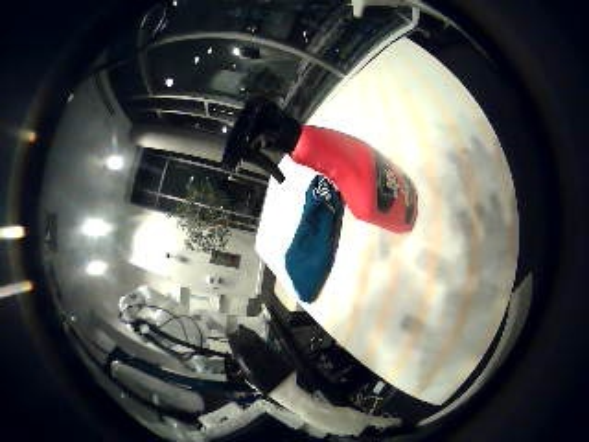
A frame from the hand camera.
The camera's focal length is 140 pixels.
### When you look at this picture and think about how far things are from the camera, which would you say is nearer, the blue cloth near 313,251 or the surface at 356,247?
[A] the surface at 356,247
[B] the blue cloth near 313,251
[A]

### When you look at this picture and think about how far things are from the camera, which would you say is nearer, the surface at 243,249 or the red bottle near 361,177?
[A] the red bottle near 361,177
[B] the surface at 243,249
[A]

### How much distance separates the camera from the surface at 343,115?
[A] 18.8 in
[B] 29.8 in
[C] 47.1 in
[A]

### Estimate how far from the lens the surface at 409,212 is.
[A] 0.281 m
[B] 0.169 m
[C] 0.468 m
[B]

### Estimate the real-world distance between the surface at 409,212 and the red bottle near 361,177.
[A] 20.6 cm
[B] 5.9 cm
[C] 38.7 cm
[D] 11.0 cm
[D]

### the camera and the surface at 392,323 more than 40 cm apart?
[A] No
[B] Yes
[A]

